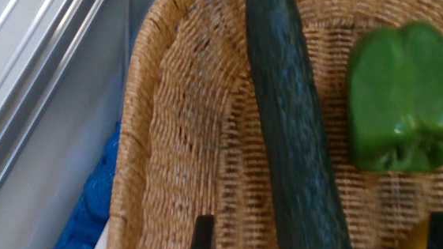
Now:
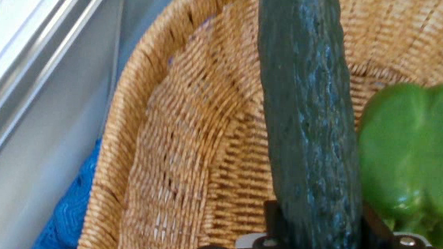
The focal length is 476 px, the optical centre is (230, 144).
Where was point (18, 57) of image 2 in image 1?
[41, 44]
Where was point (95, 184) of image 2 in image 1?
[122, 133]
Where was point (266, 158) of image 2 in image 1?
hidden
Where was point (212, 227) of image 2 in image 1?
[226, 171]
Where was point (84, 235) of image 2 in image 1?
[117, 174]
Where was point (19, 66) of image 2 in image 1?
[42, 53]
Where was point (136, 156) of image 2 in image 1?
[154, 111]
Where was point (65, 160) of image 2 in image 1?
[89, 143]
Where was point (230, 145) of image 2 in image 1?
[236, 100]
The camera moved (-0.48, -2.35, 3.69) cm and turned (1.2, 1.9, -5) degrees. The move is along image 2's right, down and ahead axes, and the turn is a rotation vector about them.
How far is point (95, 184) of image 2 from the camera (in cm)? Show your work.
In image 1: (122, 133)
Lens distortion: small
With the camera's turn undone = (122, 133) rotated by (-1.2, -1.9, 5) degrees = (106, 133)
Disparity in y = 133 - 184 = -51 px
Pixels from centre = 133 - 144 = -11 px
Depth = (focal length * move down - pixels from centre * move ahead) / disparity = (476 * (-2.35) - (-11) * 3.69) / (-51) = (-1118.6 - (-40.59)) / (-51) = -1078.01 / (-51) = 21.1 cm
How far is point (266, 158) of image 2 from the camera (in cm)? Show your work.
In image 1: hidden, so can't triangulate
Estimated depth: about 28.8 cm
